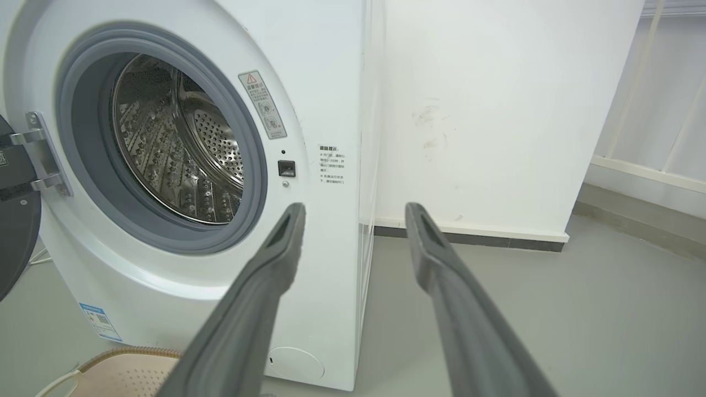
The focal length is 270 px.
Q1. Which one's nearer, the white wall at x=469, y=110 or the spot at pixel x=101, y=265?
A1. the spot at pixel x=101, y=265

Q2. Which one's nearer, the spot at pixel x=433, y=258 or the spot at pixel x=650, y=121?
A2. the spot at pixel x=433, y=258

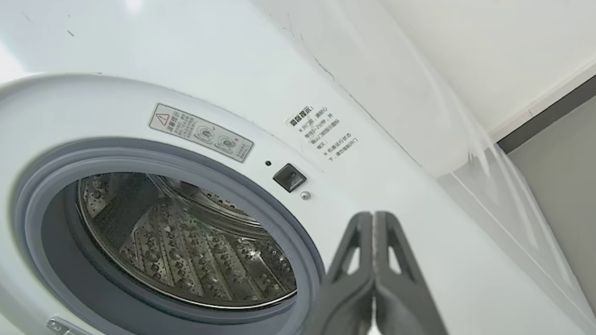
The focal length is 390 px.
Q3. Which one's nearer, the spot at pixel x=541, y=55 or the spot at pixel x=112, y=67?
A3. the spot at pixel x=112, y=67

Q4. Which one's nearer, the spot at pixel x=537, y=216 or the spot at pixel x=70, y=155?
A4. the spot at pixel x=70, y=155

